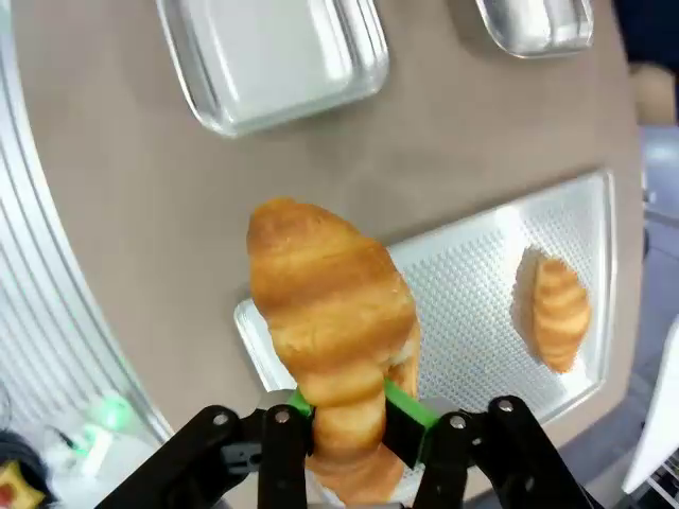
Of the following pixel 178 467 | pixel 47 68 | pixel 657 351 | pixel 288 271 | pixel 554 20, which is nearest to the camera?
pixel 178 467

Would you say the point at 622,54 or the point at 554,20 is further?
the point at 622,54

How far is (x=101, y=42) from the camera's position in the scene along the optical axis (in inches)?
8.55

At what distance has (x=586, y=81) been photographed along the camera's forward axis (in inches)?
12.21

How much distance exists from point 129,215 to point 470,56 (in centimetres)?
30.5

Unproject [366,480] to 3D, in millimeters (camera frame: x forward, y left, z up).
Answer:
(126, -10, -81)

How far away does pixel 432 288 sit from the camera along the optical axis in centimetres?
33.6

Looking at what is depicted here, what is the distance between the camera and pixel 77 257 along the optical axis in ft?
0.854

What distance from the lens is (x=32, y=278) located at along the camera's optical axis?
0.373 m

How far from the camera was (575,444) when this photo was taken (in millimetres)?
1882

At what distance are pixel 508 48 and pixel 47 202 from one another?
0.490 metres

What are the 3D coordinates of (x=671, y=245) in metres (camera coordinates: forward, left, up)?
(1.620, -1.904, 0.094)

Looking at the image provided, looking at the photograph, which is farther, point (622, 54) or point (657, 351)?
point (657, 351)

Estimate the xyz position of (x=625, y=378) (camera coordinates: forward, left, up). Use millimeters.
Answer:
(473, -455, -186)

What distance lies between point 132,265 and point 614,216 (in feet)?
1.635

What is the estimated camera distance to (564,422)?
0.456 m

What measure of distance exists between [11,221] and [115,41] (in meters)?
0.293

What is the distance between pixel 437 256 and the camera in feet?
1.074

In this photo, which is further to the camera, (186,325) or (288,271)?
(186,325)

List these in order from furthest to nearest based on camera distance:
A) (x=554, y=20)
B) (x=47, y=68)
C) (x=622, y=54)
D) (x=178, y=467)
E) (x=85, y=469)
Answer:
(x=85, y=469) → (x=622, y=54) → (x=554, y=20) → (x=47, y=68) → (x=178, y=467)

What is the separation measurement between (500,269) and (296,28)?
10.91 inches

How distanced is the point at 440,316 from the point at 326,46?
252 millimetres

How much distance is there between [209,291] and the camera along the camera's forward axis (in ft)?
0.964
